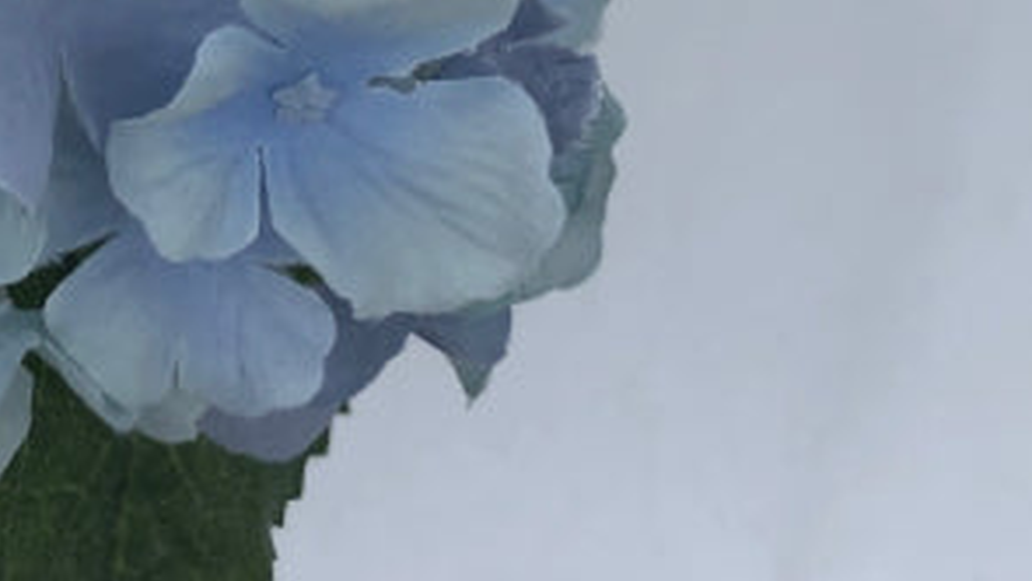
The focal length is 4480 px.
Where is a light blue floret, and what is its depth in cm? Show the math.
Location: (355, 141)
Endpoints: (110, 148), (547, 138)
Apparent size = sqrt((547 - 110)^2 + (148 - 138)^2) = 437 px
True size: about 4.5 cm
Distance = focal length * true size / apparent size = 4480 * 4.5 / 437 = 46.1 cm
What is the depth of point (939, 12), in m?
0.792
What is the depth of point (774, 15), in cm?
79.0
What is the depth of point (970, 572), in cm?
79.3
